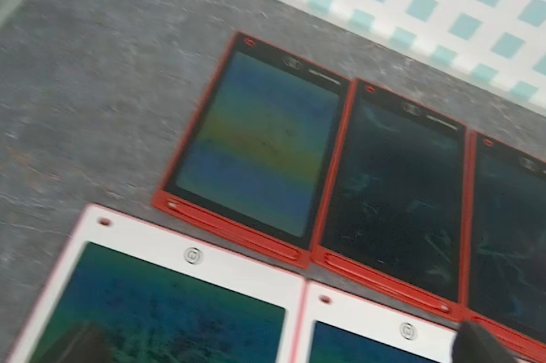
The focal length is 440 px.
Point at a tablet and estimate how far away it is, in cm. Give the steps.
Position in the image: (244, 183)
Edges: (194, 118), (326, 176)
Size in the image = sqrt((326 - 194)^2 + (176 - 118)^2) = 144 px
Physical size ≈ 15.5 cm
Distance = focal length * physical size / size in the image = 440 * 15.5 / 144 = 47.4 cm
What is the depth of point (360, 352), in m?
0.38
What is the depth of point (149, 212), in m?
0.41
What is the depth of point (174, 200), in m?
0.42
